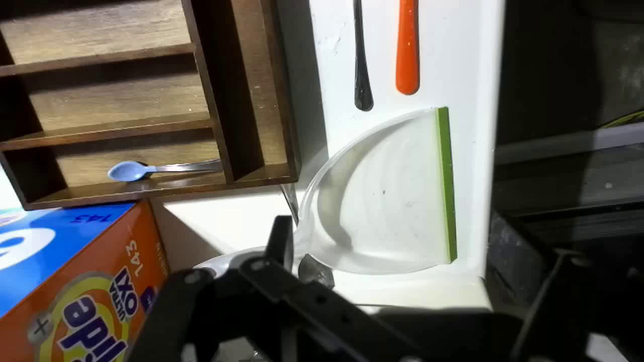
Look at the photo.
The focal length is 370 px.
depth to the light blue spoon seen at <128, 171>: 16.8 inches.
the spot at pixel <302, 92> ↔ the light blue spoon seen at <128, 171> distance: 8.7 inches.
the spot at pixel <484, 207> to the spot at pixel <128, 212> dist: 16.5 inches.
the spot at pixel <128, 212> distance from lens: 16.3 inches.
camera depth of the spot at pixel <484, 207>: 18.0 inches.
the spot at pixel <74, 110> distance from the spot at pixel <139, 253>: 6.9 inches.
